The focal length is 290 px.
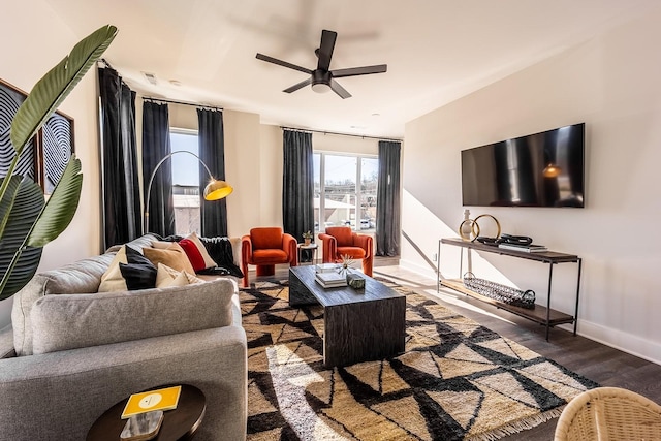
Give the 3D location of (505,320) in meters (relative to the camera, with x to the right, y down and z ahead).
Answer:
(1.76, 1.01, 2.88)

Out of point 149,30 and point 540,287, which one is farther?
point 540,287

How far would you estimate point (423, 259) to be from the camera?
184 inches

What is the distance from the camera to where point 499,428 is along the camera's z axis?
1.50 metres

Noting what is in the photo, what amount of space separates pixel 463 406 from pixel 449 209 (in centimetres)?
296

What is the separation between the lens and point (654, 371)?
2037mm

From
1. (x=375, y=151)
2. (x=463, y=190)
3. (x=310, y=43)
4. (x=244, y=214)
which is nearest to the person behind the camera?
(x=310, y=43)

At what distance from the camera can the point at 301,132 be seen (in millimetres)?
5523

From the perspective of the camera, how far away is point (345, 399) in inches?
67.4

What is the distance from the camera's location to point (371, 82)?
3.38 metres

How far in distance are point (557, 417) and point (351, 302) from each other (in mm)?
1304

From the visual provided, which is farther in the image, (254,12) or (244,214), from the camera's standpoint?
(244,214)

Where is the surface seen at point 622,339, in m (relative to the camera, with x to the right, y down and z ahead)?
(2.38, 0.97, 2.34)

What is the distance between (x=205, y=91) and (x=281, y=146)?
1.86 m

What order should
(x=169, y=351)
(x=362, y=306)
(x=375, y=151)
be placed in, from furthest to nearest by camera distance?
(x=375, y=151) > (x=362, y=306) > (x=169, y=351)

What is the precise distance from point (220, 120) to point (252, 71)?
5.33 ft

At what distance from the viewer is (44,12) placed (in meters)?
2.04

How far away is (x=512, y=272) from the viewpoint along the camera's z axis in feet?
10.7

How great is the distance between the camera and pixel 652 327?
2.20 meters

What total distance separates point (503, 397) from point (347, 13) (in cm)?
282

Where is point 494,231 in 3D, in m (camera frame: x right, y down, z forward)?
(2.00, 0.14, 3.51)

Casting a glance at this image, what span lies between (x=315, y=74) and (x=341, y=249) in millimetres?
2549

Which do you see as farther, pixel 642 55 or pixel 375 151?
pixel 375 151
